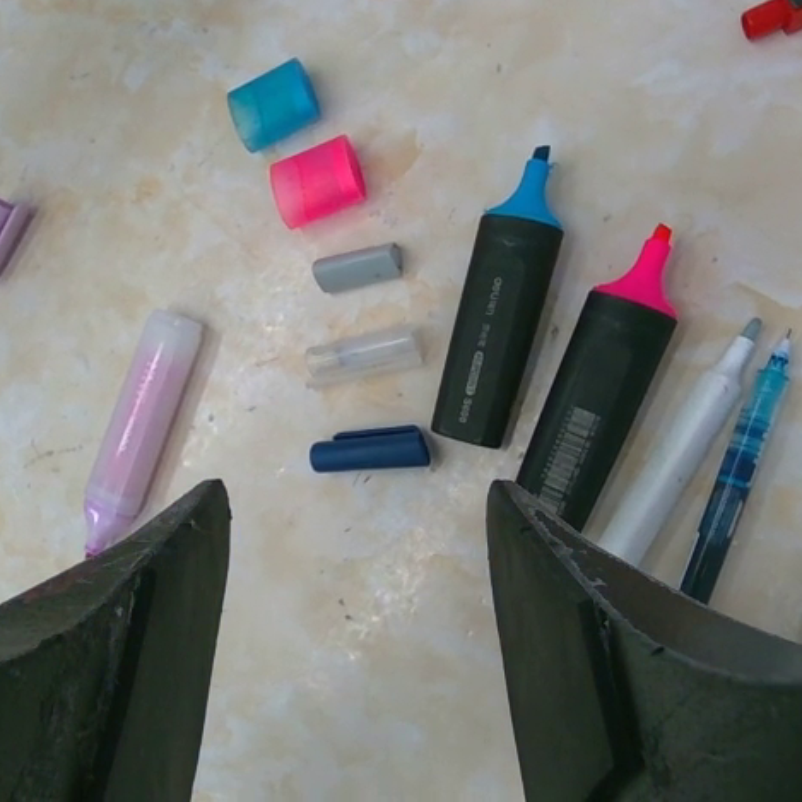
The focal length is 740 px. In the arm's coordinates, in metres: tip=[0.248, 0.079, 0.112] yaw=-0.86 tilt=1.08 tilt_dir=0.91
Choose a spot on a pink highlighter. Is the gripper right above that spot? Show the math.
Pink highlighter: at (163, 361)
Going straight down, the gripper lands at: (472, 511)
Gap right in the image ≈ -0.118 m
Gap up in the image ≈ 0.058 m
Image right, in the arm's axes = (cos(yaw), sin(yaw)) = (cos(-0.86), sin(-0.86)) = (0.652, -0.758)
Image up, in the arm's axes = (-sin(yaw), cos(yaw)) = (0.758, 0.652)
Move = gap right × image right + gap up × image up = -0.118 × (0.652, -0.758) + 0.058 × (0.758, 0.652) = (-0.033, 0.127) m
Goal = tip + move = (0.248, 0.079) + (-0.033, 0.127) = (0.215, 0.206) m
Length of the move = √((-0.033)² + 0.127²) = 0.131 m
Lined up (within 0.02 m)? 0.131 ≥ 0.02, so no
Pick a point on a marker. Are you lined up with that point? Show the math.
Marker: at (520, 233)
Going straight down, the gripper lands at: (472, 511)
Gap right in the image ≈ 0.023 m
Gap up in the image ≈ 0.086 m
Image right, in the arm's axes = (cos(yaw), sin(yaw)) = (cos(-0.86), sin(-0.86)) = (0.652, -0.758)
Image up, in the arm's axes = (-sin(yaw), cos(yaw)) = (0.758, 0.652)
Move = gap right × image right + gap up × image up = 0.023 × (0.652, -0.758) + 0.086 × (0.758, 0.652) = (0.080, 0.039) m
Goal = tip + move = (0.248, 0.079) + (0.080, 0.039) = (0.328, 0.118) m
Length of the move = √(0.080² + 0.039²) = 0.089 m
Lined up (within 0.02 m)? 0.089 ≥ 0.02, so no
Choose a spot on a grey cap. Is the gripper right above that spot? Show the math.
Grey cap: at (349, 271)
Going straight down, the gripper lands at: (472, 511)
Gap right in the image ≈ -0.040 m
Gap up in the image ≈ 0.084 m
Image right, in the arm's axes = (cos(yaw), sin(yaw)) = (cos(-0.86), sin(-0.86)) = (0.652, -0.758)
Image up, in the arm's axes = (-sin(yaw), cos(yaw)) = (0.758, 0.652)
Move = gap right × image right + gap up × image up = -0.040 × (0.652, -0.758) + 0.084 × (0.758, 0.652) = (0.038, 0.085) m
Goal = tip + move = (0.248, 0.079) + (0.038, 0.085) = (0.286, 0.164) m
Length of the move = √(0.038² + 0.085²) = 0.093 m
Lined up (within 0.02 m)? 0.093 ≥ 0.02, so no
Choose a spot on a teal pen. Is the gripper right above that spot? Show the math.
Teal pen: at (758, 416)
Going straight down, the gripper lands at: (472, 511)
Gap right in the image ≈ 0.087 m
Gap up in the image ≈ 0.026 m
Image right, in the arm's axes = (cos(yaw), sin(yaw)) = (cos(-0.86), sin(-0.86)) = (0.652, -0.758)
Image up, in the arm's axes = (-sin(yaw), cos(yaw)) = (0.758, 0.652)
Move = gap right × image right + gap up × image up = 0.087 × (0.652, -0.758) + 0.026 × (0.758, 0.652) = (0.076, -0.049) m
Goal = tip + move = (0.248, 0.079) + (0.076, -0.049) = (0.324, 0.030) m
Length of the move = √(0.076² + (-0.049)²) = 0.090 m
Lined up (within 0.02 m)? 0.090 ≥ 0.02, so no
